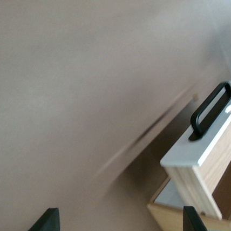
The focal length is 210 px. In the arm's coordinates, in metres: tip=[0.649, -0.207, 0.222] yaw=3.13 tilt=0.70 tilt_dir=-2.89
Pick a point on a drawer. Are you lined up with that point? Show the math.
Drawer: at (220, 156)
Going straight down, the gripper lands at: (41, 180)
Gap right in the picture ≈ 0.329 m
Gap up in the picture ≈ 0.029 m
Picture right, in the arm's axes = (cos(yaw), sin(yaw)) = (cos(3.13), sin(3.13)) = (-1.000, 0.012)
Picture up, in the arm's axes = (-sin(yaw), cos(yaw)) = (-0.012, -1.000)
Move = gap right · picture right + gap up · picture up = 0.329 · (-1.000, 0.012) + 0.029 · (-0.012, -1.000) = (-0.329, -0.025) m
Target = tip + move = (0.649, -0.207) + (-0.329, -0.025) = (0.320, -0.232) m
Length of the move = √((-0.329)² + (-0.025)²) = 0.330 m
Lined up (within 0.02 m)? 0.330 ≥ 0.02, so no
